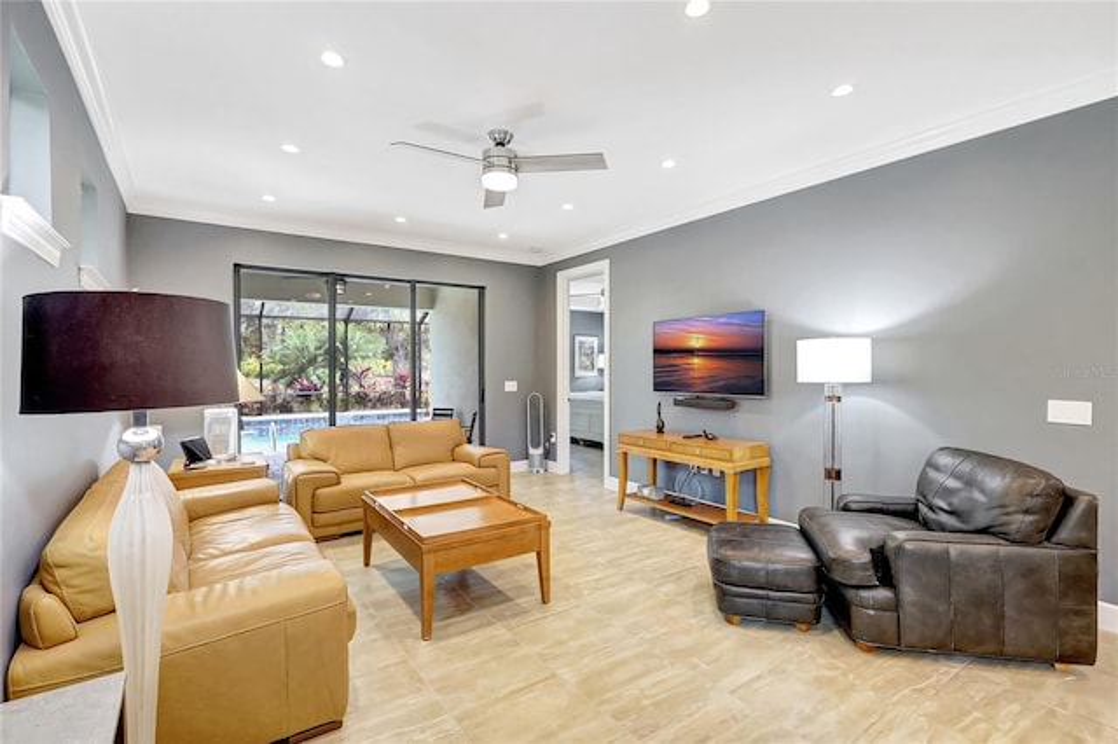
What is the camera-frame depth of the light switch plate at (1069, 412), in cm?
272.7
